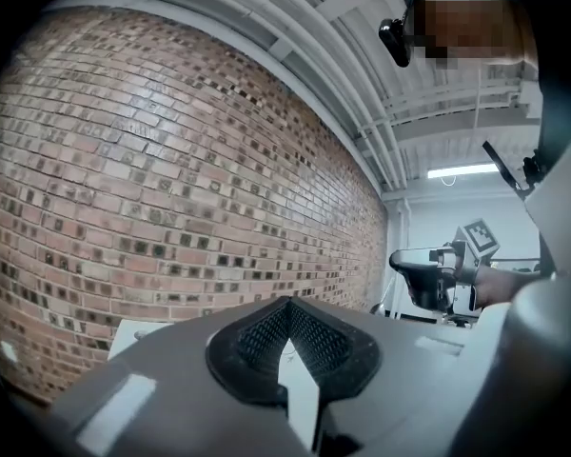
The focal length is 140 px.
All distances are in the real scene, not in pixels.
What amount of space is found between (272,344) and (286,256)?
2.494 ft

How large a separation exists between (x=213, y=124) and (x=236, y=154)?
7.28 inches

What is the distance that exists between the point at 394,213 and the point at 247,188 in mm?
3581

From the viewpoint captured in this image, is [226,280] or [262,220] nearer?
[226,280]

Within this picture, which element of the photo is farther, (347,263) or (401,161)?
(401,161)

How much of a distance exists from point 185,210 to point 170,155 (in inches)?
9.09

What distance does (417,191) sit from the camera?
2.068m

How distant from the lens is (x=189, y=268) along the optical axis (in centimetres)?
49.6

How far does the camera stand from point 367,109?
1.192 metres

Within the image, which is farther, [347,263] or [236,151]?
[347,263]

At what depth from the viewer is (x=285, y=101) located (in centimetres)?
85.3

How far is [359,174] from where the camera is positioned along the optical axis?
1.701 meters

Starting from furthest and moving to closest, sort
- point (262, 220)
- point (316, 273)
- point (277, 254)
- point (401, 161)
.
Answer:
point (401, 161) → point (316, 273) → point (277, 254) → point (262, 220)

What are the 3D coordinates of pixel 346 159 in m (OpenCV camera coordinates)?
(0.688, -0.779, 1.457)

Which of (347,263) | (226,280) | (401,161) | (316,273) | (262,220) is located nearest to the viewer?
(226,280)

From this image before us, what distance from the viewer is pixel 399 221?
111.47 inches

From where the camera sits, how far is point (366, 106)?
3.833ft

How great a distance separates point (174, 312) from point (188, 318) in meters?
0.065

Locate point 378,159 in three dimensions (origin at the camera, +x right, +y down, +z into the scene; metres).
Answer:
(1.262, -0.948, 1.655)

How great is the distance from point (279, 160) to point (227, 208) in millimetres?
431

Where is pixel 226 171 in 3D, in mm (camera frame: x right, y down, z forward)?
(-265, -257, 602)

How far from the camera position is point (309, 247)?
97.8cm

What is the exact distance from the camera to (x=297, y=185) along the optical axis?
2.974 feet
